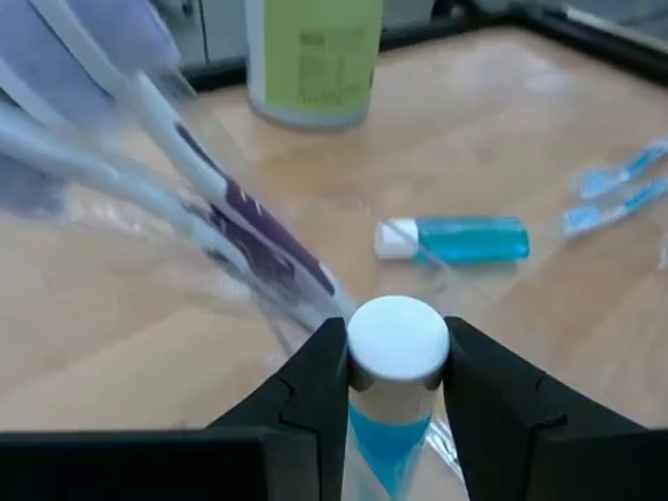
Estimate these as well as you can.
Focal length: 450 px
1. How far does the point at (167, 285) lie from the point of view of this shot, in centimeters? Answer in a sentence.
From the lens, the point at (167, 285) is about 24.8 cm away.
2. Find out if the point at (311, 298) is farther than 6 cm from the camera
Yes.
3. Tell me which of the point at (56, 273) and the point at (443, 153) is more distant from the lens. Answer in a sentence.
Of the two, the point at (56, 273) and the point at (443, 153), the farther is the point at (443, 153).
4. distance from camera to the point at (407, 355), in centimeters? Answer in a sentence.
The distance between the lens and the point at (407, 355) is 9.0 cm.
